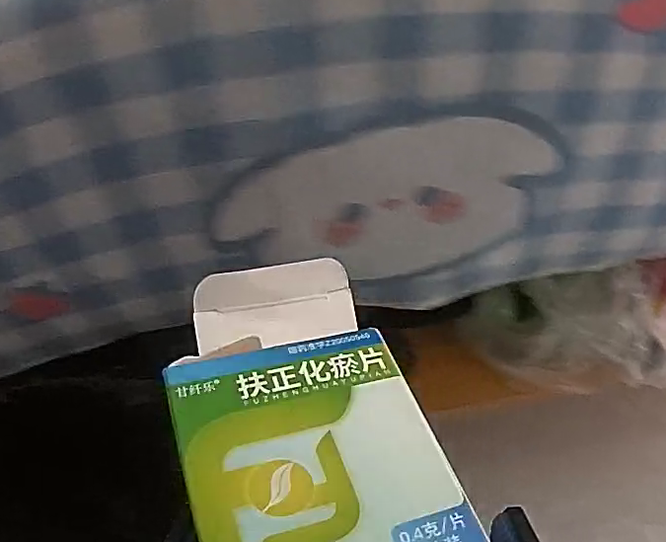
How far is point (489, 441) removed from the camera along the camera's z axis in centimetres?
51.9

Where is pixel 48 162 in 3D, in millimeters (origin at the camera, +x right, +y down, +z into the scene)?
(-86, -36, 170)

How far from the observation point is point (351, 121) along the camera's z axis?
0.593ft

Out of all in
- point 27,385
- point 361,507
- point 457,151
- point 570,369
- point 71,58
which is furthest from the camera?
point 570,369

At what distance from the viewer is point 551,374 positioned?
0.340 metres

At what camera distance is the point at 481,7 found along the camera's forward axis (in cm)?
15.5

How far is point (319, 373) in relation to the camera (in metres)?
0.122

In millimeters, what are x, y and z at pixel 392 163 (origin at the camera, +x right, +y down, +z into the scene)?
(19, -35, 196)

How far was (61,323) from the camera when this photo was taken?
0.228 meters

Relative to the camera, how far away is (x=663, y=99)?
0.185 metres

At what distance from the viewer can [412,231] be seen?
0.729 feet

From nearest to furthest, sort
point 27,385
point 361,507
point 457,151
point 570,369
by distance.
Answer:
point 361,507, point 457,151, point 27,385, point 570,369

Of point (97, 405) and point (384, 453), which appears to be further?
point (97, 405)

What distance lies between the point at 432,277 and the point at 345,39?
11.5 centimetres

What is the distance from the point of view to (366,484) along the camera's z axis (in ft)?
0.338

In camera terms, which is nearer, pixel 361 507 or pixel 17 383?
pixel 361 507

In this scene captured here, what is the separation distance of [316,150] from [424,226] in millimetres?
55

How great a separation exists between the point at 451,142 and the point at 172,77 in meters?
0.089

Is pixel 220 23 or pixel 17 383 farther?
pixel 17 383

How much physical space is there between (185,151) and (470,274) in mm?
129

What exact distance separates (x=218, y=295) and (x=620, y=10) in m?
0.142

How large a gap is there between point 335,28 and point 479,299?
229 mm

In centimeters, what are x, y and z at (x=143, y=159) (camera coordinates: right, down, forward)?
(-5.7, -3.5, 17.8)
